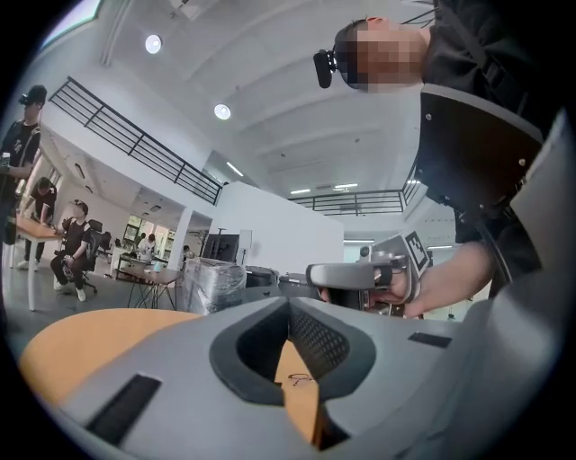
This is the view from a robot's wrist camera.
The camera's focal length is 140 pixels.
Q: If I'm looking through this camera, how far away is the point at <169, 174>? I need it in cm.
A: 379.5 centimetres
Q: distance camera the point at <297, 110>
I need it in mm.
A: 4562 millimetres
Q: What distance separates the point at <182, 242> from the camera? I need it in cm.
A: 422.2 centimetres
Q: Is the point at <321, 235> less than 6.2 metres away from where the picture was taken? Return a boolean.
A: True
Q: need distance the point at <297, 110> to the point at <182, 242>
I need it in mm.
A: 6879 millimetres
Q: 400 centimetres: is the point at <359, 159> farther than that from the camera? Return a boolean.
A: True
